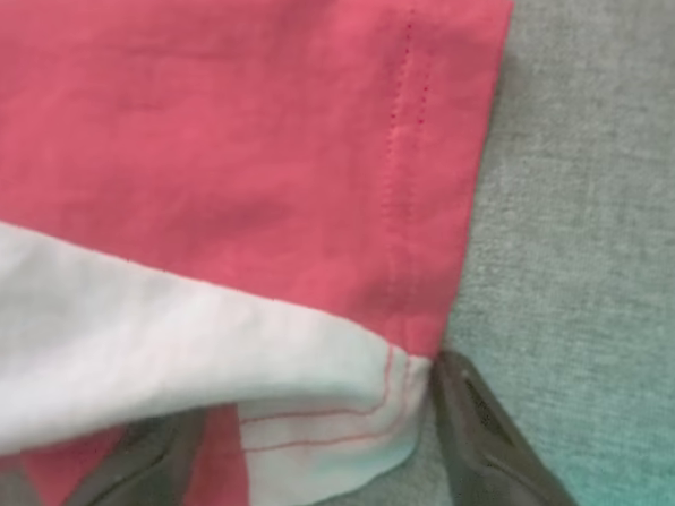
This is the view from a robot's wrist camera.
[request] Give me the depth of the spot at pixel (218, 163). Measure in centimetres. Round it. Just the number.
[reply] 10
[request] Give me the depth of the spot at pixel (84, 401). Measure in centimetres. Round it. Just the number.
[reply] 8
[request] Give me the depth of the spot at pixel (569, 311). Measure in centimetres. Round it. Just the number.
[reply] 10
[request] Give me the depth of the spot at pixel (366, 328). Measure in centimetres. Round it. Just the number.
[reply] 9
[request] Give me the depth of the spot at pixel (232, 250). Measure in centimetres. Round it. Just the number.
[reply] 10
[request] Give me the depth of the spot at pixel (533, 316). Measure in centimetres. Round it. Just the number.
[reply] 10
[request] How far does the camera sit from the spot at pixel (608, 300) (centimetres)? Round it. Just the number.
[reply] 10
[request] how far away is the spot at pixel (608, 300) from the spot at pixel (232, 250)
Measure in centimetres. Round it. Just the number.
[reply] 6
